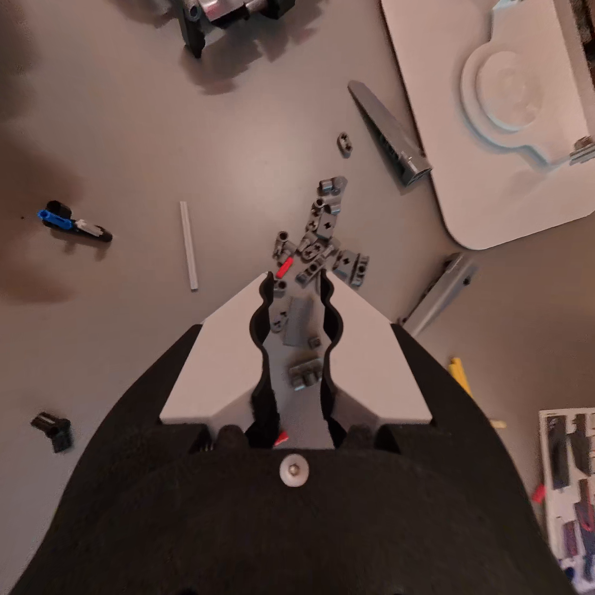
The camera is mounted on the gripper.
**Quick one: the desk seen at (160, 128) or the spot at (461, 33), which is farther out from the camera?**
The spot at (461, 33)

